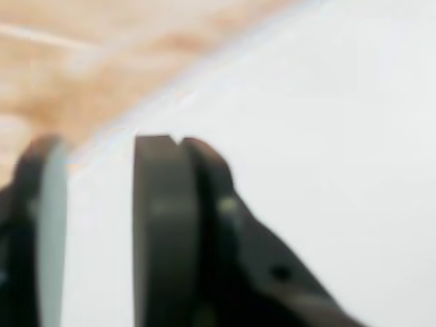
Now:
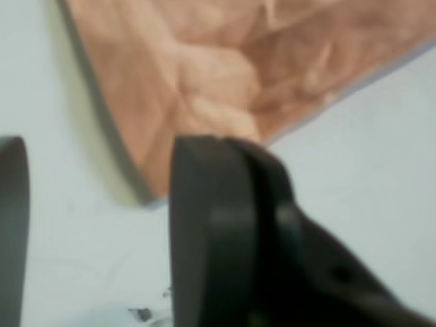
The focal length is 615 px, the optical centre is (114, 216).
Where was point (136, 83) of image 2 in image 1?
out of view
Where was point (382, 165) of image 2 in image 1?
[122, 191]
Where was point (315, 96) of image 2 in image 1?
[72, 145]
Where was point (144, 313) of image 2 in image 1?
out of view
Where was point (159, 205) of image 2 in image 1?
out of view
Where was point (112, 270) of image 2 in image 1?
out of view
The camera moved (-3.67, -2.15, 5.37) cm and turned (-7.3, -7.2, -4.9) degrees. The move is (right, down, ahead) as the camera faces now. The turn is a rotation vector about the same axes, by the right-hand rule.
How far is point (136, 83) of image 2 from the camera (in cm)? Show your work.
In image 1: out of view, so can't triangulate
Depth ≈ 18.1 cm
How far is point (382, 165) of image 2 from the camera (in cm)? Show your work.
In image 1: (122, 191)
Lens distortion: small
With the camera's turn undone = (122, 191) rotated by (7.3, 7.2, 4.9) degrees = (206, 115)
Shift in x = 206 - 382 = -176 px
Pixels from centre = 206 - 114 = 92 px
Depth = (focal length × move right - pixels from centre × move ahead) / shift = (615 × (-3.67) - 92 × 5.37) / (-176) = (-2257.05 - 494.04) / (-176) = -2751.09 / (-176) = 15.6 cm
